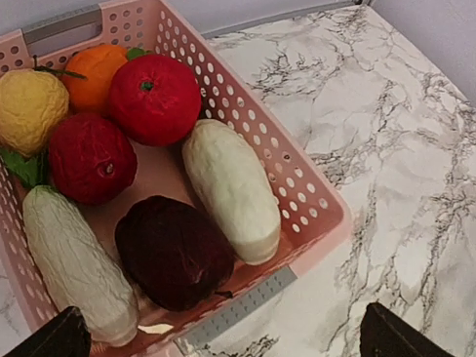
**Question:** In the direction the gripper is pointing, how far off is the pink basket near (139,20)?
**Answer:** Roughly 29 cm ahead of the tips.

**Question:** Is the pink basket left or right of the gripper, and by how much?
**Answer:** 9 cm to the left, more or less.

**Question:** Across and up/down, how far is the yellow fruit from where the TCP is pointing?
**Answer:** 15 cm to the left and 3 cm up, roughly.

**Question:** Along the approach axis only, how far from the fingertips to the yellow fruit?
**Answer:** Roughly 16 cm ahead of the tips.

